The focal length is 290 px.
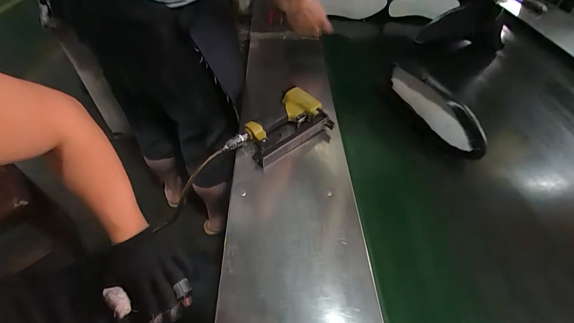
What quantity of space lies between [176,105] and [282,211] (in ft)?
1.543

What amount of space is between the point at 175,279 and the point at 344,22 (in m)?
1.047

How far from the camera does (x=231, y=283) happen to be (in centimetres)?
40.8

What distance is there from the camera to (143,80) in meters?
0.736

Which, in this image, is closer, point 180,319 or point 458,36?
point 180,319

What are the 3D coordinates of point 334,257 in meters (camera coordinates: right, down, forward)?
(0.071, 0.146, 0.436)

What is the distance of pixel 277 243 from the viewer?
1.460 feet

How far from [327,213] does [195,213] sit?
2.931ft

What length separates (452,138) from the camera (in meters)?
0.604

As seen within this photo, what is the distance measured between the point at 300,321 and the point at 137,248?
27.3 centimetres

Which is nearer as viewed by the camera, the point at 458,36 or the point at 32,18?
the point at 458,36

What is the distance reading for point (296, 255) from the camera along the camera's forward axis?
0.436 metres

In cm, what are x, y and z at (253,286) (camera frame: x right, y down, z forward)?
(-4.6, 17.5, 40.3)

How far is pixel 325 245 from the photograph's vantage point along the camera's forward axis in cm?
44.8

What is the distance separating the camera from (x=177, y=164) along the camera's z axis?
1.053 metres

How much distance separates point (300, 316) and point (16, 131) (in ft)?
1.367

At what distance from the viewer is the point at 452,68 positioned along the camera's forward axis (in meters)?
1.110

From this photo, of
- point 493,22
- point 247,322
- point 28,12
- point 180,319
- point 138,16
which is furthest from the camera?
point 28,12

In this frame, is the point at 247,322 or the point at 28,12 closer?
the point at 247,322

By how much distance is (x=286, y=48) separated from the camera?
96.1 centimetres

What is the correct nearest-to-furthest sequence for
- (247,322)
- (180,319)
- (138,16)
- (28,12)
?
(247,322)
(180,319)
(138,16)
(28,12)

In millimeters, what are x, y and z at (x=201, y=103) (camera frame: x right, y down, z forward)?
(-223, -151, 751)

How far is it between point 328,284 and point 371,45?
101.7 cm
